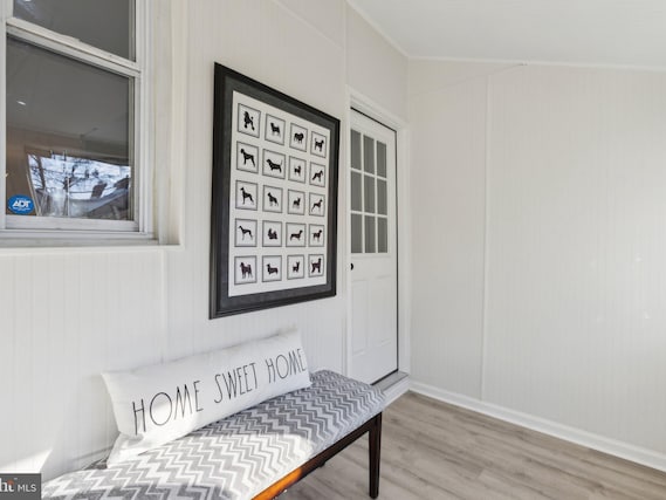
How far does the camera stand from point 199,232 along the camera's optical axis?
5.01ft

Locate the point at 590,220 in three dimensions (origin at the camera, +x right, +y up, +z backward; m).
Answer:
(1.63, 0.18, -2.17)

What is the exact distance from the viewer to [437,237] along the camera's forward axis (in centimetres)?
282

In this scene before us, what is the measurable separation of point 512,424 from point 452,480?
0.85 meters

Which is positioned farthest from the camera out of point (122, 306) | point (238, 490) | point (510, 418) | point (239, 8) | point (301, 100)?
point (510, 418)

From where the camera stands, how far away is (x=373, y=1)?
7.41 feet

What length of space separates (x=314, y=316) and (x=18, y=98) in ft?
5.26

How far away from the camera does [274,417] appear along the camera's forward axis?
1423 mm

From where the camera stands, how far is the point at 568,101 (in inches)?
88.2

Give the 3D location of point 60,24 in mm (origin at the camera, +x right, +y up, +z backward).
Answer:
(-964, 799, -1225)

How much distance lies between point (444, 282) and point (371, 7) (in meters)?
2.06

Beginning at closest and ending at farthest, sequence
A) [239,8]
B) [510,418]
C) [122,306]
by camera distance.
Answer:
[122,306] < [239,8] < [510,418]

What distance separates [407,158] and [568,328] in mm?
1727

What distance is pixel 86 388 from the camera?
1216mm

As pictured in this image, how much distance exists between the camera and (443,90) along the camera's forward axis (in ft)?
9.11

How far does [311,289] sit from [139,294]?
0.95 meters

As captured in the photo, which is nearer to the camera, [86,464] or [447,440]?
[86,464]

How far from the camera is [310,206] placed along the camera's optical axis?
202 centimetres

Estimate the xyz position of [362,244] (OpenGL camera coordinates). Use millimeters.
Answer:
(229, 46, -2698)

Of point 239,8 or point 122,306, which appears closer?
point 122,306

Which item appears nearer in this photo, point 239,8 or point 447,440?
point 239,8

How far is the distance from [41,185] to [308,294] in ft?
4.24

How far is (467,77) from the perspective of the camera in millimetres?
2651
